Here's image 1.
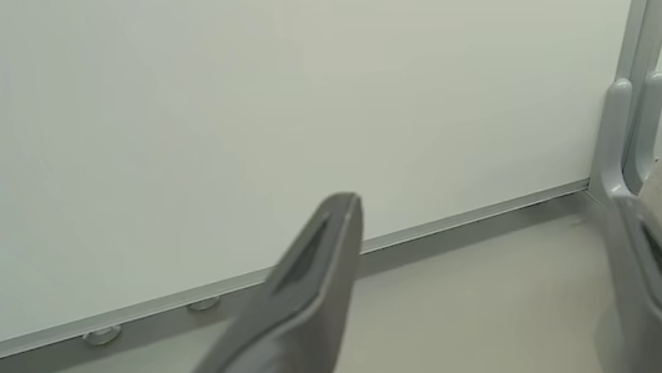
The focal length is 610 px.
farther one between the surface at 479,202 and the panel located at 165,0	The surface at 479,202.
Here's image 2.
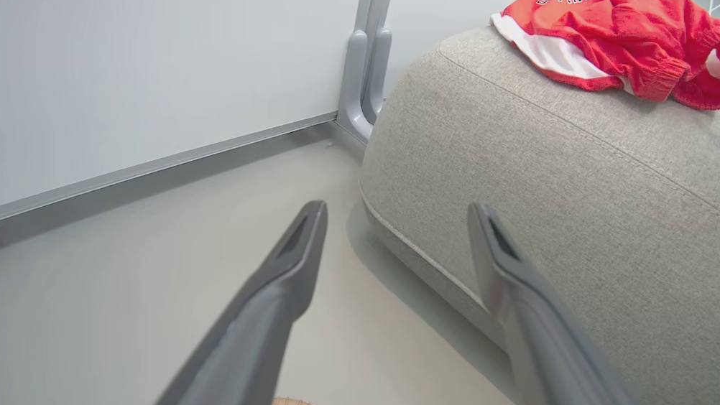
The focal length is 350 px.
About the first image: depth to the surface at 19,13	51.1 centimeters.
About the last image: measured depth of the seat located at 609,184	26.7 centimeters.
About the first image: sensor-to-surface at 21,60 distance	53.1 centimeters.
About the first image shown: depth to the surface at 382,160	70.0 centimeters.
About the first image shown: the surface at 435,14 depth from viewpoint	62.5 centimeters.
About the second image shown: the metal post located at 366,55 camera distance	66.1 centimeters.
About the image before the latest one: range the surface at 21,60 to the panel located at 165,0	11.8 centimeters.
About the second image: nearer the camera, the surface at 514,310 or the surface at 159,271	The surface at 514,310.
